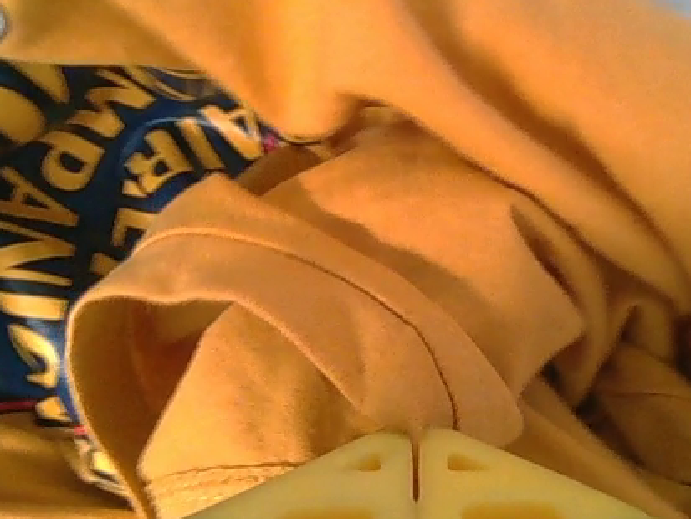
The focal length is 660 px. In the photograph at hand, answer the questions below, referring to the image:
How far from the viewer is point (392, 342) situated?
0.103m

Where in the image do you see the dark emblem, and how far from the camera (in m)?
(25, 208), 0.166 m

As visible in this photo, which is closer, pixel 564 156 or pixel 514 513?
pixel 514 513

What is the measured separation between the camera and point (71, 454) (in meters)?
0.181

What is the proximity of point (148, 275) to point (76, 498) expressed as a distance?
9.7 cm

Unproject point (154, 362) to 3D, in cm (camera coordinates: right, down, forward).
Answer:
(-3.7, 2.0, 13.6)

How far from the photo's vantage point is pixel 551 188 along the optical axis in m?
0.127

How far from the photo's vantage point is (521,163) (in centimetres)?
12.6

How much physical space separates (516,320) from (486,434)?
0.023m

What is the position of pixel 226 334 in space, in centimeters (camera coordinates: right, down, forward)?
(-1.9, 1.2, 11.2)

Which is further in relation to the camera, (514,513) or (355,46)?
(355,46)

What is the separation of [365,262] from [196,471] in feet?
0.145

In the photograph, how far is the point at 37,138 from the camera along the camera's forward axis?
0.535 ft

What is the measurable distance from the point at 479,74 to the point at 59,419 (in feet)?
0.447

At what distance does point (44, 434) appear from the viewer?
180 mm

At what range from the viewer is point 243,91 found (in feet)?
0.427

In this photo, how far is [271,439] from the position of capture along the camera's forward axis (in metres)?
0.106
